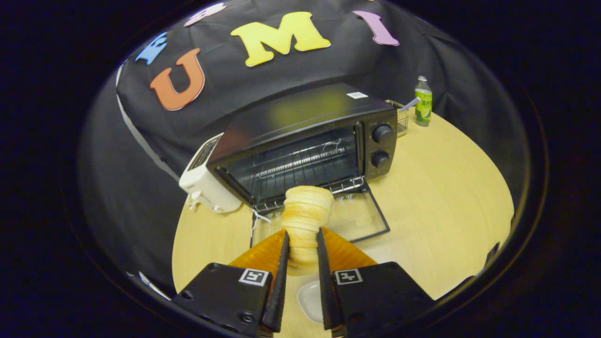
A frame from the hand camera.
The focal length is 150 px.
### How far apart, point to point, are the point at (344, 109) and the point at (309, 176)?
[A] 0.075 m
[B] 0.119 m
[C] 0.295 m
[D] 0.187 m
[D]

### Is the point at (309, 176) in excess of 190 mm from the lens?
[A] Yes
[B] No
[A]

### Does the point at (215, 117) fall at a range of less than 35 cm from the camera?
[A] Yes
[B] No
[B]

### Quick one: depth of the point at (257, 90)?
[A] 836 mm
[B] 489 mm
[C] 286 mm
[B]

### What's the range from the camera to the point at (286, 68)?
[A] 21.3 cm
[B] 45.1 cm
[B]

